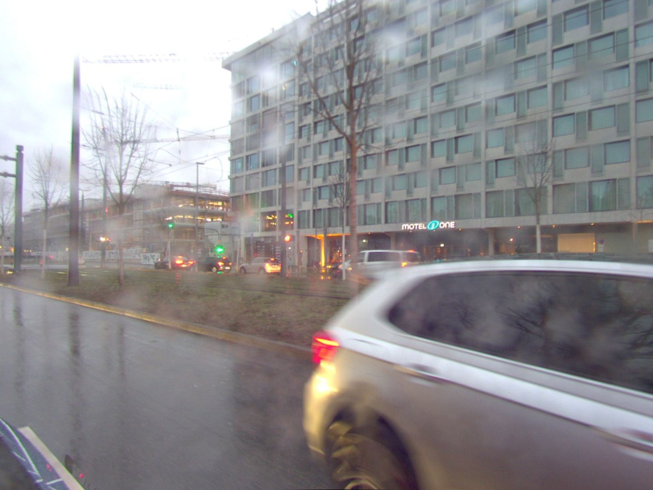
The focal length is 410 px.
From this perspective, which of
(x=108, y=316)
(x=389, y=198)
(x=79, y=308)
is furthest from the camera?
(x=389, y=198)

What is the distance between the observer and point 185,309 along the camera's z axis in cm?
1009

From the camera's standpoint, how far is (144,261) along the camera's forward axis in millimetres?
77986

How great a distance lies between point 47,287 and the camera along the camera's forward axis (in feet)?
58.0

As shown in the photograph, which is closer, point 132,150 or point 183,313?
point 183,313

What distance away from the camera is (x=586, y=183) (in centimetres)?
3177

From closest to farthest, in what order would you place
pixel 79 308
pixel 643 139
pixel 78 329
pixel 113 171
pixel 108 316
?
pixel 78 329, pixel 108 316, pixel 79 308, pixel 113 171, pixel 643 139

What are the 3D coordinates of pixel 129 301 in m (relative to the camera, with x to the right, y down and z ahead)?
(-5.70, 1.58, 12.07)

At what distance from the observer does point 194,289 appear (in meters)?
16.2

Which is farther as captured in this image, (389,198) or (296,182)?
(296,182)

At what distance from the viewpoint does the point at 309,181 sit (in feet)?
177

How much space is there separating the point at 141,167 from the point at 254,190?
52003mm

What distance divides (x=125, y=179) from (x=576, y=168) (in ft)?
108

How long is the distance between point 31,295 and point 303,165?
41.6 meters

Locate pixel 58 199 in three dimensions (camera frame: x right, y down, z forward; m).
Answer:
(-13.61, -2.26, 21.38)

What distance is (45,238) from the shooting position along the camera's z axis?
2089 centimetres

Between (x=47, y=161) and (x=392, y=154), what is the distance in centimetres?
2055

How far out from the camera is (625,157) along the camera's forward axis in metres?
30.0

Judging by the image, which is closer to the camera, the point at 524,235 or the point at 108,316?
the point at 108,316

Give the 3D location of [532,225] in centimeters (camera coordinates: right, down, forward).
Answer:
(1771, -165, 3422)

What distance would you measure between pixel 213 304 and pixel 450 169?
112 ft

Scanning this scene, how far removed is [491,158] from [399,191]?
10.3m

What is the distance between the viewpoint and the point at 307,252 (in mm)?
56566
